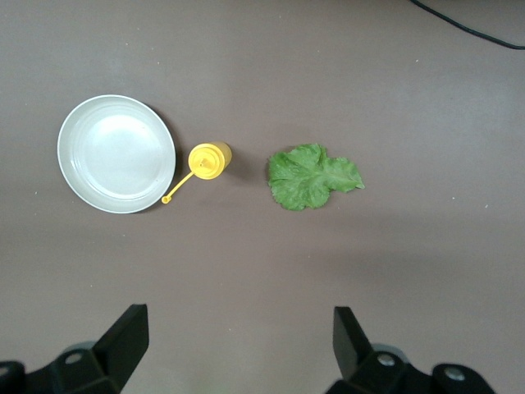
What is the vertical displacement of the leaf seen at (x=305, y=176) from the gripper axis in the tool frame (centimeters)? Tell me briefly. About 5.3 centimeters up.
What advance is still needed to bring the fingertips level with the leaf seen at (x=305, y=176) (centimeters)? Tell me briefly. 39.7 centimeters.
Sideways distance, fingertips to the leaf seen at (x=305, y=176) (centimeters)? Tell me briefly. About 8.6 centimeters to the right, I think.
